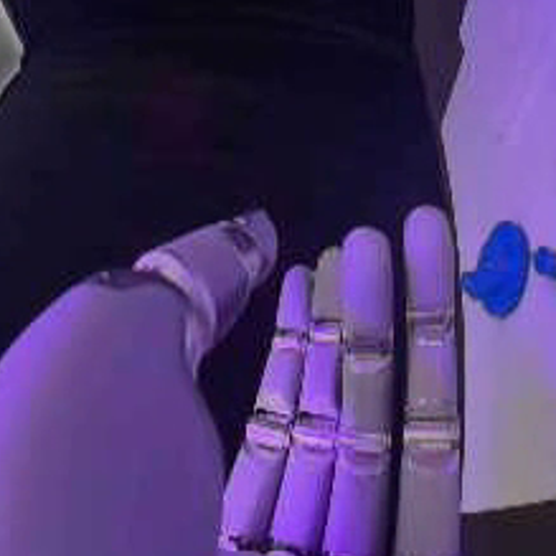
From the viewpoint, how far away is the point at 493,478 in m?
0.223

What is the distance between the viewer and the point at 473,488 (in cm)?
25.0

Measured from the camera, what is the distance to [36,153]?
3.542 ft

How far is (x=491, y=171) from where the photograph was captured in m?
0.295

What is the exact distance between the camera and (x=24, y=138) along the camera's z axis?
1.142 m

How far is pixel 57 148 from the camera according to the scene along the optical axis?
1.076 metres

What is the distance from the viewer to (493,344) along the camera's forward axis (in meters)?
0.265

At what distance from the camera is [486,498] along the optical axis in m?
0.225

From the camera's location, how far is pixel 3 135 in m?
1.178
